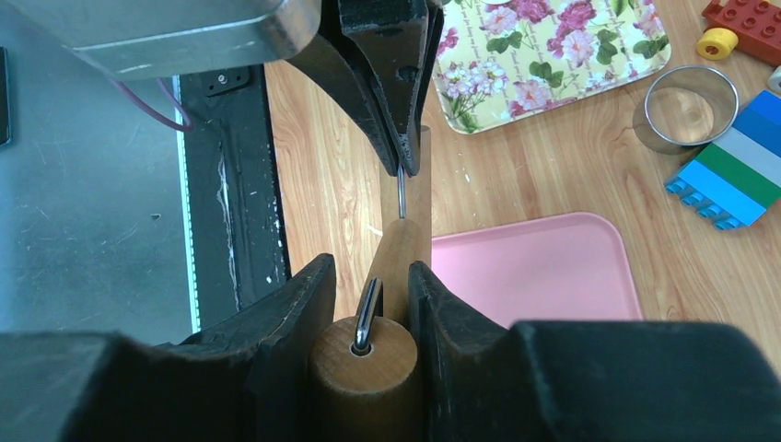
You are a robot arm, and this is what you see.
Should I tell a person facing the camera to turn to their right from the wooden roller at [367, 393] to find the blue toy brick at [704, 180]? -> no
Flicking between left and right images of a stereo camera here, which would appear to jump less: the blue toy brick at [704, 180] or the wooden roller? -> the blue toy brick
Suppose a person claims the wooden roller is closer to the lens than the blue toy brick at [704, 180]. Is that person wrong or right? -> right
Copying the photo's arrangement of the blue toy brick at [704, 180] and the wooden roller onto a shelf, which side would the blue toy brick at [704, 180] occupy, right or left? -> right
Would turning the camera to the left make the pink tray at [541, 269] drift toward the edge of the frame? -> yes
